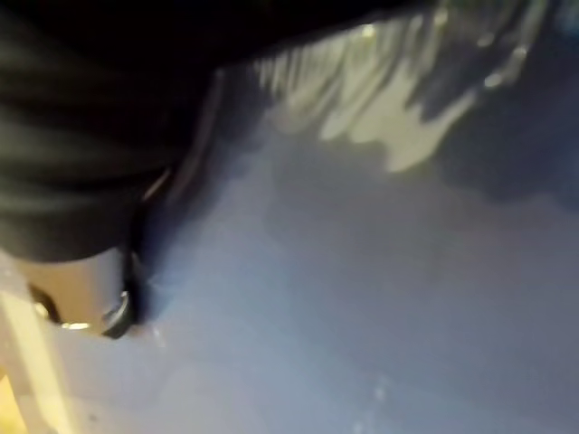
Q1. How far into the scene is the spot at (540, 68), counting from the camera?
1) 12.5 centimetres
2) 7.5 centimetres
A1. 2

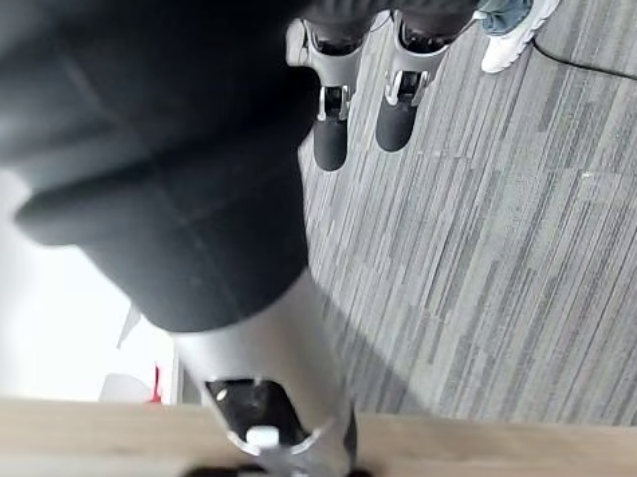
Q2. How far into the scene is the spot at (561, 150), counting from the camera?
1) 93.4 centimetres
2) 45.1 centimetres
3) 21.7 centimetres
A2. 1

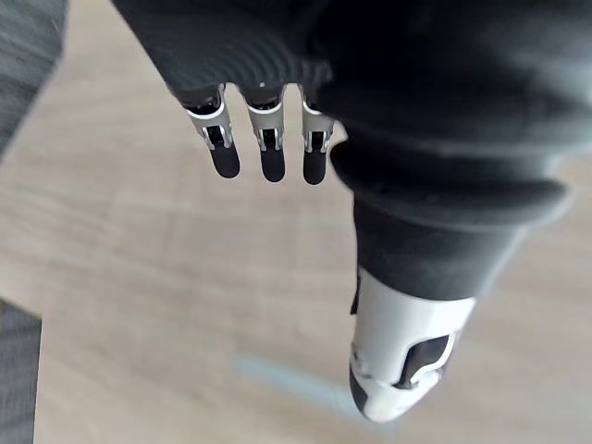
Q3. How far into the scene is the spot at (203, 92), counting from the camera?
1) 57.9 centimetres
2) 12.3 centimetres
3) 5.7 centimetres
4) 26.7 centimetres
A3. 2

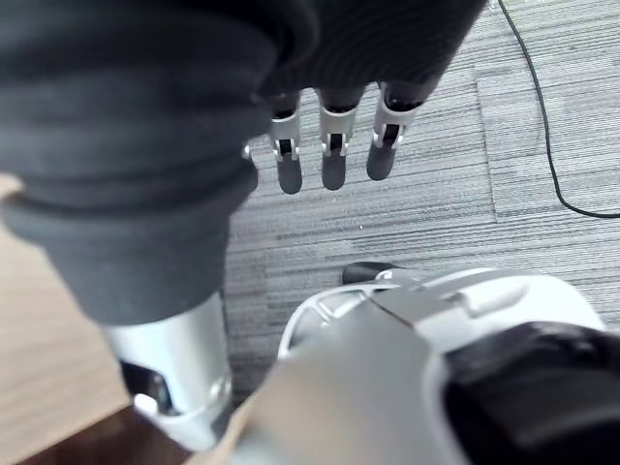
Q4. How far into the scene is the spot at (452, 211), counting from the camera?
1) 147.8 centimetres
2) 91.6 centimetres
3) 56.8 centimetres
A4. 3

